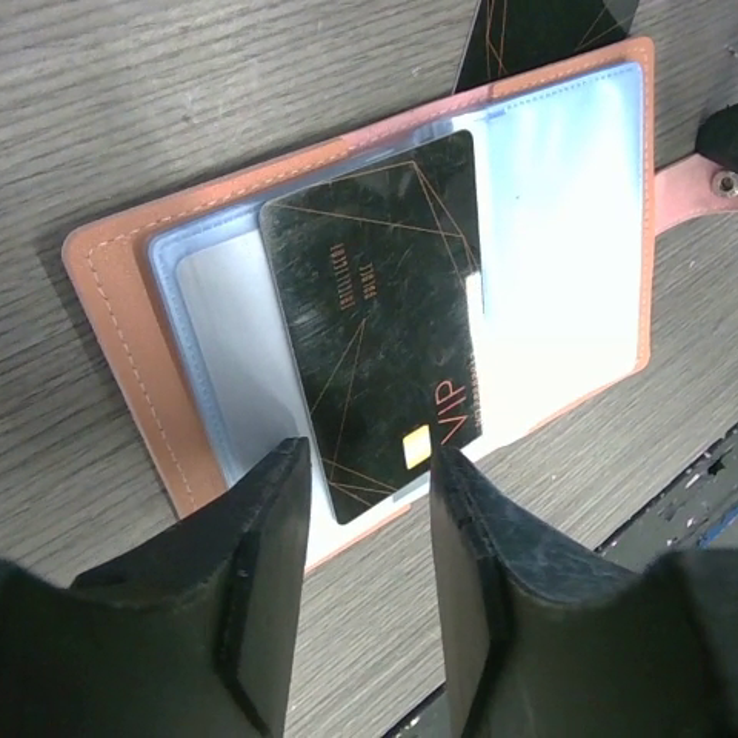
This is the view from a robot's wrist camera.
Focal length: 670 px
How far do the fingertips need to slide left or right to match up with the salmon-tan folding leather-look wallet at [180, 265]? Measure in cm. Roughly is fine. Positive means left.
3

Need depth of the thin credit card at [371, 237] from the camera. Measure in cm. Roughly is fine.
15

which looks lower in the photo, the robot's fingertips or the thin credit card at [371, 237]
the robot's fingertips

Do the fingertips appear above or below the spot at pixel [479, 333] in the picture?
below

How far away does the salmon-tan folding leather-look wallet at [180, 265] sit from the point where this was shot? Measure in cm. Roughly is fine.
13

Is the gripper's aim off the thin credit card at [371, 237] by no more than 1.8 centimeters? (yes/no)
no

